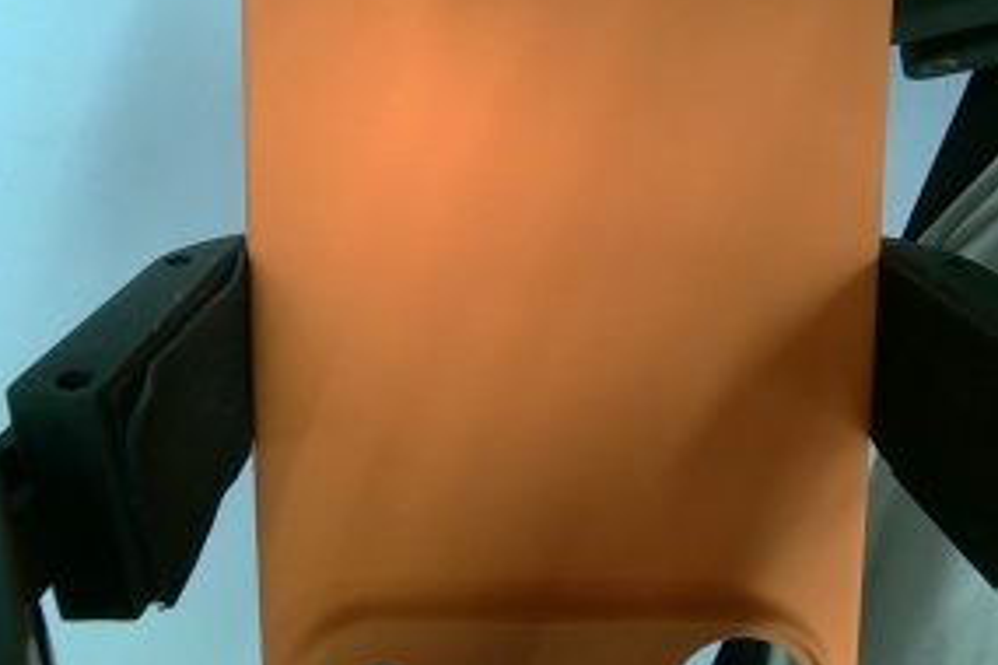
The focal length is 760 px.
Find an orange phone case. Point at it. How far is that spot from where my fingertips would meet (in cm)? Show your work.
Where the fingertips would meet: at (575, 294), depth ≈ 11.2 cm
Orange phone case: at (562, 264), depth ≈ 8.3 cm
Ahead = object depth − fingertip depth = 8.3 − 11.2 = -2.9 cm
Right of the fingertips ≈ -0.4 cm
Down from the fingertips ≈ -0.4 cm
Straight-line distance = √(ahead² + right² + down²) = √((-2.9)² + (-0.4)² + (-0.4)²) = 3.0 cm
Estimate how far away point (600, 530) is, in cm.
8.6
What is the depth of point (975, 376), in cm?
7.0
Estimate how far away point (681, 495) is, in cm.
8.6
